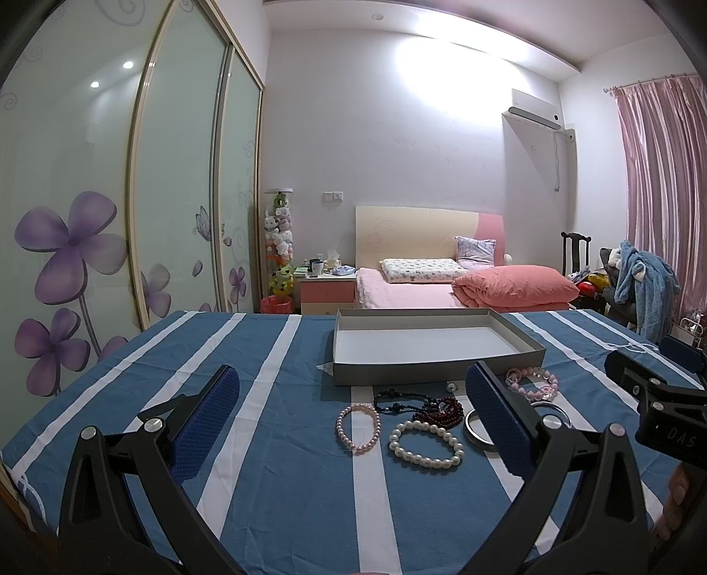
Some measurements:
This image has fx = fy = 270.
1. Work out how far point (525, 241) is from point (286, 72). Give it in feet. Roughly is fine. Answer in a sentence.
Measured point to point, point (525, 241) and point (286, 72) are 10 ft apart.
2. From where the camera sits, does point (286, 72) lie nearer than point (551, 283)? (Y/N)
N
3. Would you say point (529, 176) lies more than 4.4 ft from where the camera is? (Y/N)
Y
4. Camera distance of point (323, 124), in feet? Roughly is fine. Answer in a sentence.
In camera coordinates, point (323, 124) has a depth of 7 ft.
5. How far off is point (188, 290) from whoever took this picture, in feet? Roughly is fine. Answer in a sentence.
By my estimate, point (188, 290) is 4 ft from the camera.
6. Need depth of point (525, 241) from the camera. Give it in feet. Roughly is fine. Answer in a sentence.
Relative to the camera, point (525, 241) sits at a depth of 8 ft.
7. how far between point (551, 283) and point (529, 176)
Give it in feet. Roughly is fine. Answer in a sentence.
The direct distance between point (551, 283) and point (529, 176) works out to 6 ft.
